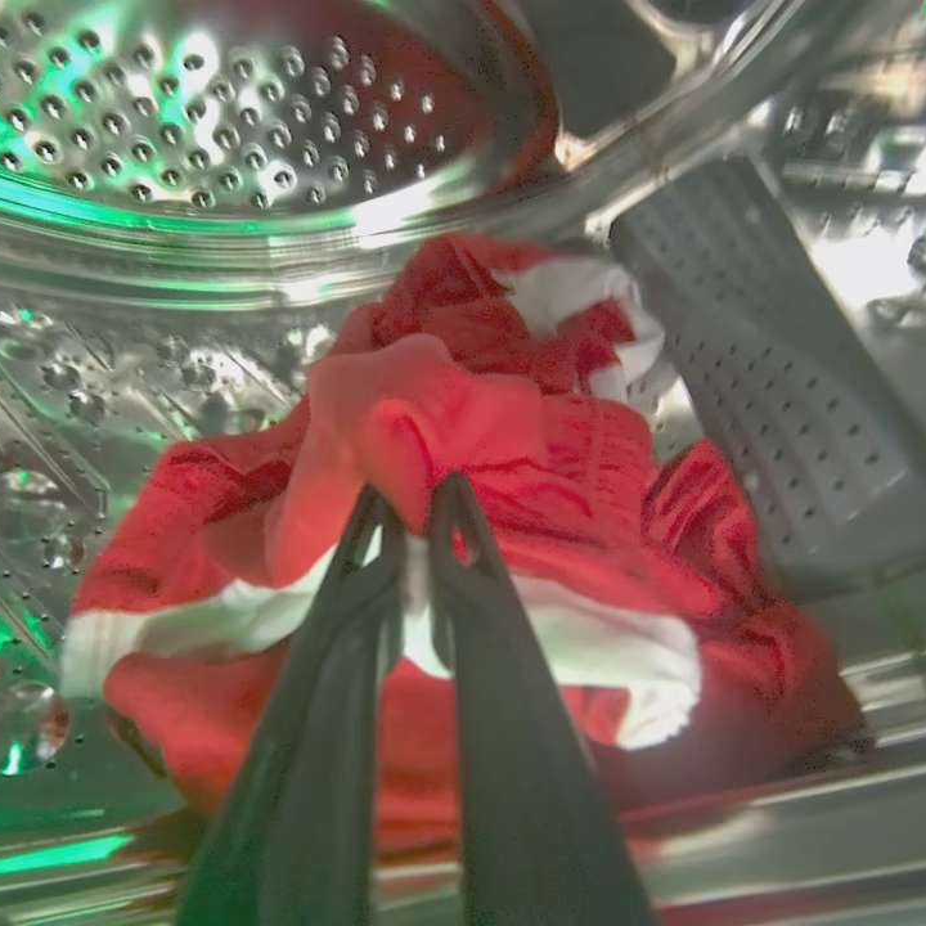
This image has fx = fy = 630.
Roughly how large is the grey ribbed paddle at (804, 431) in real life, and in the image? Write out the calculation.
Real span ≈ 18.4 cm
Edges: (652, 194), (896, 574)
Apparent span = √((896 - 652)² + (574 - 194)²) = 452 px
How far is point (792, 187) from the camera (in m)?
0.267
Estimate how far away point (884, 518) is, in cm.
19.7
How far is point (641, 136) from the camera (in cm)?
31.3
